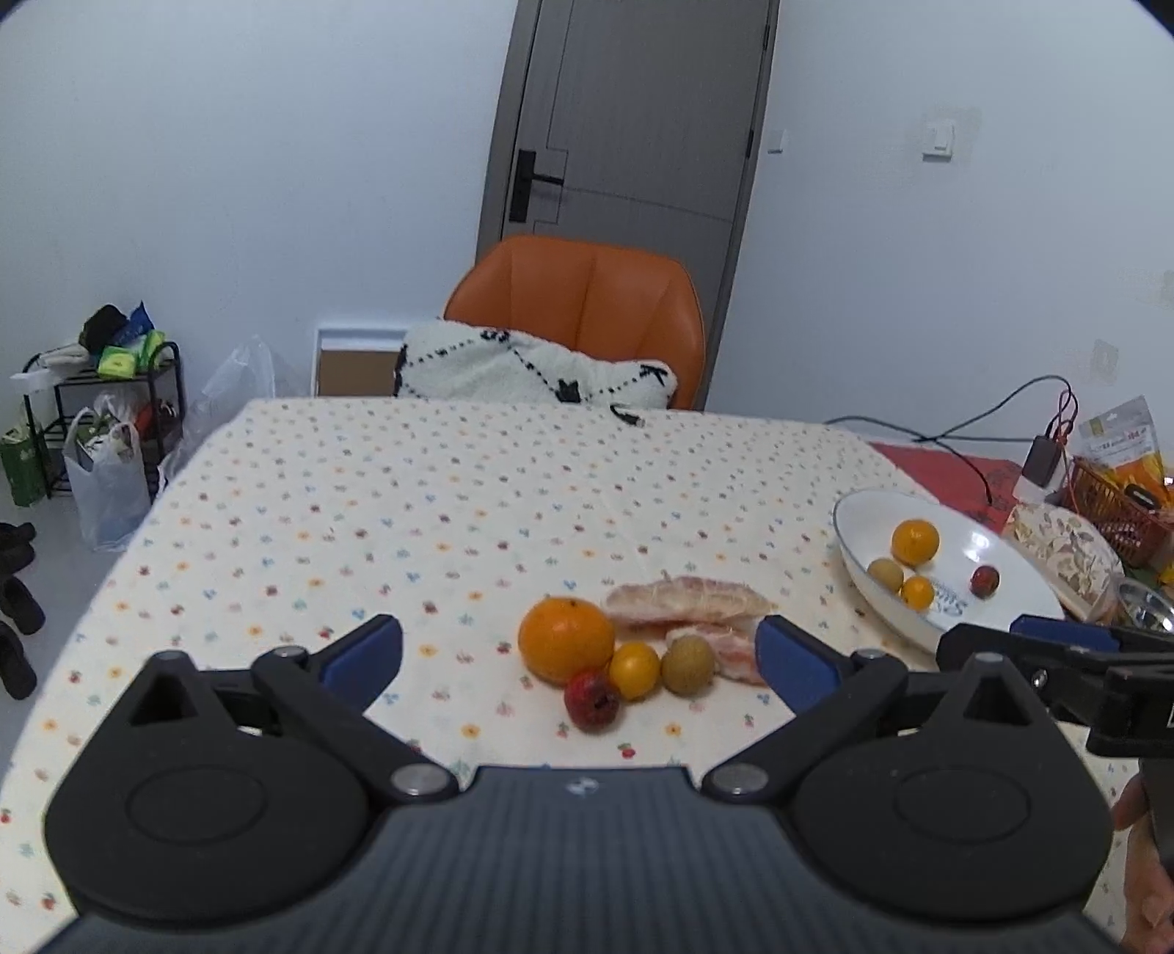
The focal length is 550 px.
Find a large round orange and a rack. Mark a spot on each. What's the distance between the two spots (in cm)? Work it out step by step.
Large round orange: pixel (564, 634), depth ≈ 23.6 cm
Rack: pixel (161, 369), depth ≈ 132.5 cm
Gap across the image ≈ 140.6 cm
Depth gap = 132.5 − 23.6 = 108.9 cm
Total distance = √(gap across the image² + depth gap²) = √(140.6² + 108.9²) = 177.8 cm
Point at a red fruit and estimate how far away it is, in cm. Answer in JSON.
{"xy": [588, 697], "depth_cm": 21.9}
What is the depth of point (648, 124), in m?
1.491
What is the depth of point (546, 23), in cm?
123.7
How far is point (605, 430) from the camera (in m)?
0.537
